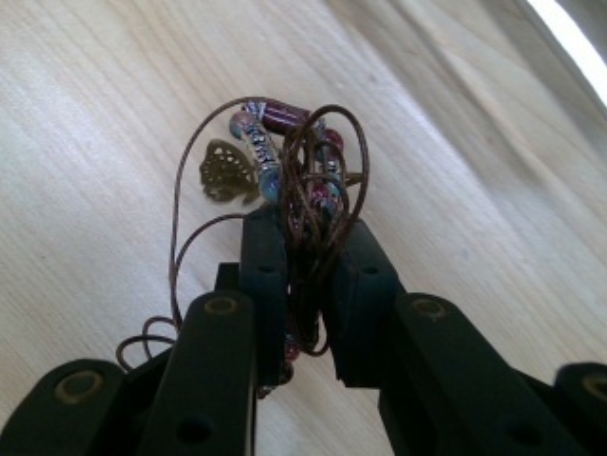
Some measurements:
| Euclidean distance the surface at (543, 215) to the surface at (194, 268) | 12.9 centimeters. |
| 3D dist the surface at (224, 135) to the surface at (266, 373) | 9.0 centimeters. |
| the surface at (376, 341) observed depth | 8.2 centimeters. |
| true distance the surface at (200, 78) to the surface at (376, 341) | 10.7 centimeters. |
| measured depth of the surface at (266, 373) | 8.0 centimeters. |
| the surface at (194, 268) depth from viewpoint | 14.8 centimeters. |
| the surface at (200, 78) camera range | 14.1 centimeters. |
